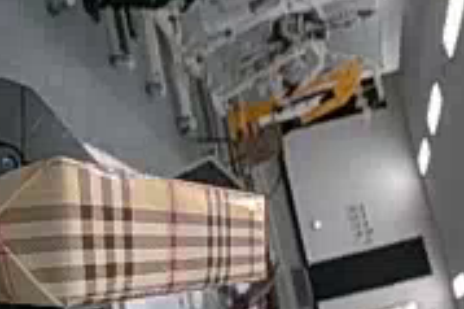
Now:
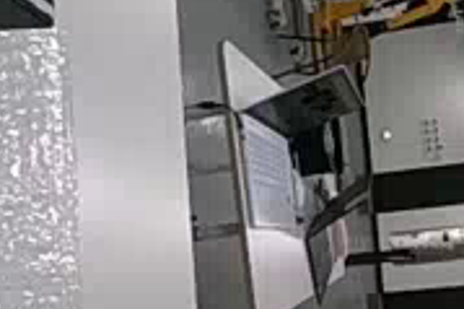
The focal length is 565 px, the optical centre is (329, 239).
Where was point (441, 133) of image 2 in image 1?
[370, 217]
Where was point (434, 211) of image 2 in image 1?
[373, 293]
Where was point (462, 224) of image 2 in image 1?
[403, 303]
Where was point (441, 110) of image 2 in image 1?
[366, 195]
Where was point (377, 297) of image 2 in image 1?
out of view
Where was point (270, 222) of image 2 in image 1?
out of view
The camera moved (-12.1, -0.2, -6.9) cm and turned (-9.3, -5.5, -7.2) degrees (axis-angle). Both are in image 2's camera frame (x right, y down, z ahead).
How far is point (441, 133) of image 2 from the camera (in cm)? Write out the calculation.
Match in image 1: (370, 217)
Lens distortion: small
With the camera's turn undone = (370, 217) rotated by (9.3, 5.5, 7.2) degrees = (435, 132)
Shift in x = 435 - 441 = -6 px, too small to triangulate
Estimated depth ≈ 730.9 cm
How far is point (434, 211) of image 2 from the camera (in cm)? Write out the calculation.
Match in image 1: (373, 293)
Lens distortion: small
With the camera's turn undone = (373, 293) rotated by (9.3, 5.5, 7.2) degrees = (426, 210)
Shift in x = 426 - 434 = -8 px, too small to triangulate
Estimated depth ≈ 742.5 cm
